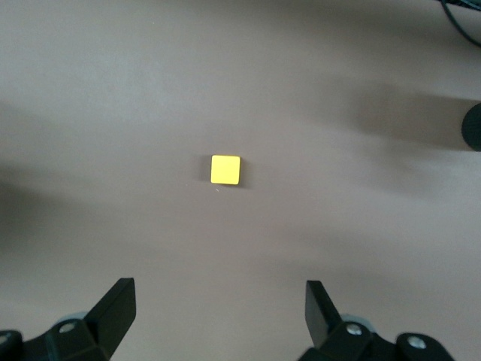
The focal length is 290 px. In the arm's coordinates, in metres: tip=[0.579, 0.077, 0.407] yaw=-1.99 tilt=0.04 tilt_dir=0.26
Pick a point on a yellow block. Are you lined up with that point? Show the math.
Yellow block: pixel (226, 165)
Spot straight below the gripper: (239, 194)
Error right in the picture ≈ -0.021 m
Error up in the picture ≈ 0.057 m
Picture right, in the arm's axes = (cos(yaw), sin(yaw)) = (cos(-1.99), sin(-1.99)) = (-0.407, -0.913)
Picture up, in the arm's axes = (-sin(yaw), cos(yaw)) = (0.913, -0.407)
Move = error right · picture right + error up · picture up = -0.021 · (-0.407, -0.913) + 0.057 · (0.913, -0.407) = (0.061, -0.004) m
Goal = tip + move = (0.579, 0.077) + (0.061, -0.004) = (0.640, 0.073) m
Length of the move = √(0.061² + (-0.004)²) = 0.061 m
Lined up (within 0.02 m)? 0.061 ≥ 0.02, so no
